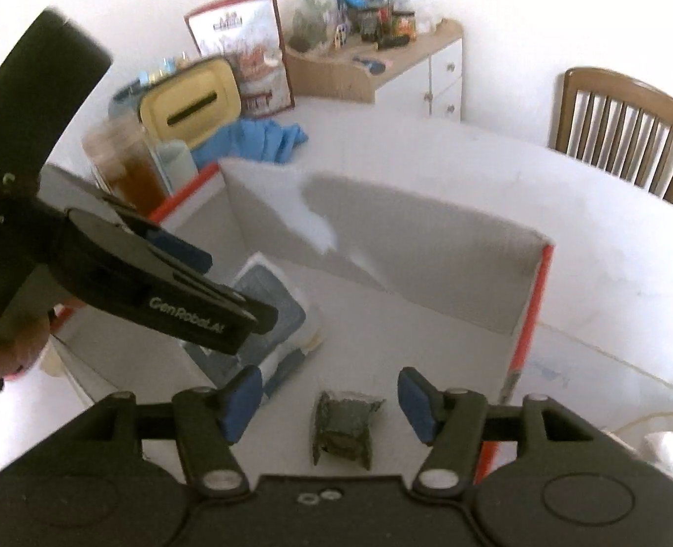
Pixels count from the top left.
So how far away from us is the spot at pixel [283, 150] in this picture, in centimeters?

48.6

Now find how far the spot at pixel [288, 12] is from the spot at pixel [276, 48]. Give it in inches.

10.6

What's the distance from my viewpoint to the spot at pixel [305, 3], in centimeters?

70.0

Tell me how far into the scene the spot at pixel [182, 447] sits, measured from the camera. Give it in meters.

0.064

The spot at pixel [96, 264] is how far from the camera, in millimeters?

103

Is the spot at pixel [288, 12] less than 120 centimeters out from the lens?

yes

